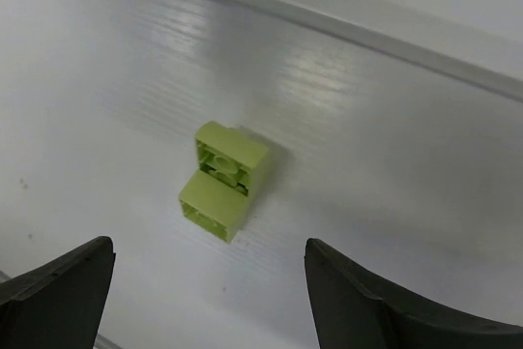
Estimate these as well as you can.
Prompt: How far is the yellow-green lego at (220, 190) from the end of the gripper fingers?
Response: The yellow-green lego at (220, 190) is 50 mm away.

